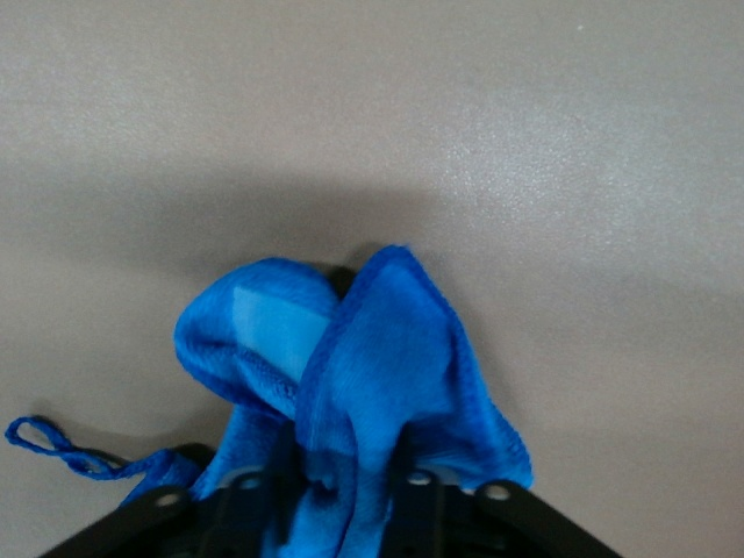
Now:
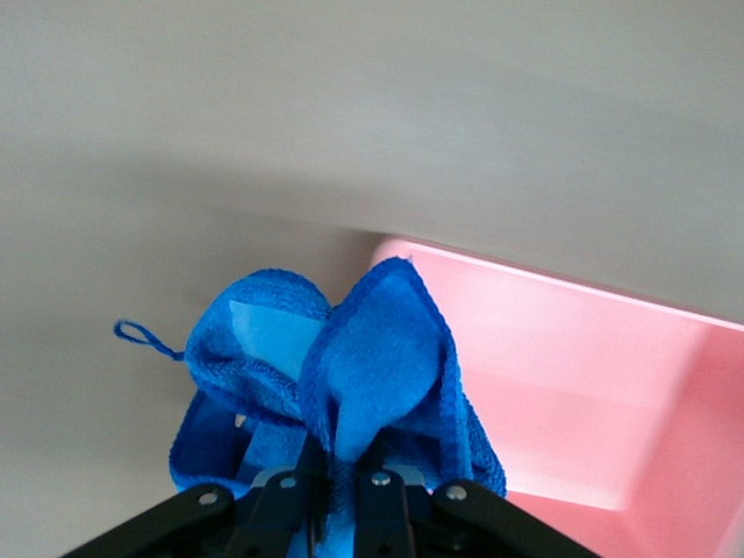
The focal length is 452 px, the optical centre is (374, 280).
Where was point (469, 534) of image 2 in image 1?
on the gripper
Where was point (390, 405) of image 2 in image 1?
moved
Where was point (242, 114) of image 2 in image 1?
[696, 42]
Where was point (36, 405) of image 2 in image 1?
out of view
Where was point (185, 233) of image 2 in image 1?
[508, 336]
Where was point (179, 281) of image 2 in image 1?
hidden
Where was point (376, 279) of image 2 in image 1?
moved
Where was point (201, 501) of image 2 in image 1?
on the gripper
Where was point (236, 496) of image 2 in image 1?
on the gripper
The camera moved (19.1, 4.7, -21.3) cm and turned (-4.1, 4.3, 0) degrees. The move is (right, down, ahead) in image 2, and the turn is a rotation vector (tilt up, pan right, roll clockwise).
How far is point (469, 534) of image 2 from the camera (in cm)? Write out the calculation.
Match in image 1: it moves with the camera, so can't triangulate
Depth by eye ≈ 10.0 cm
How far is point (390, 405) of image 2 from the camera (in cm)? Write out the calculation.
Match in image 1: it moved, so can't triangulate
Depth by eye ≈ 14.2 cm
